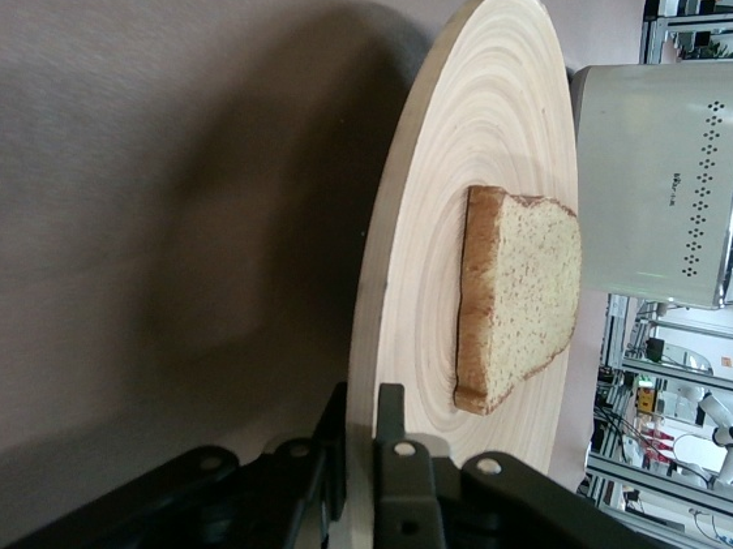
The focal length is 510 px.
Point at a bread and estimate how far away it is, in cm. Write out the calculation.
Pixel: (522, 249)
Edges: (513, 387), (525, 197)
Size in the image = √((525 − 513)² + (387 − 197)²) = 190 px
True size ≈ 10.2 cm
Depth = focal length × true size ÷ size in the image = 510 × 10.2 ÷ 190 = 27.4 cm
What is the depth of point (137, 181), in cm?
13.5
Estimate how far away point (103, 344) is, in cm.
13.2
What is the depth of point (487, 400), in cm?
24.9
